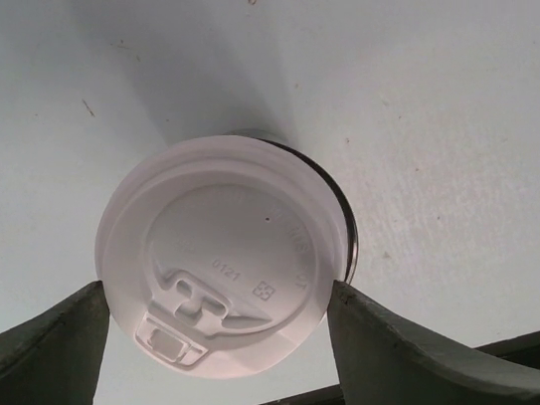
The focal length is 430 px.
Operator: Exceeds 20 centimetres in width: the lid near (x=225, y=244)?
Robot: no
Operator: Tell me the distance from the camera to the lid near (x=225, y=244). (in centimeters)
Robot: 14.1 centimetres
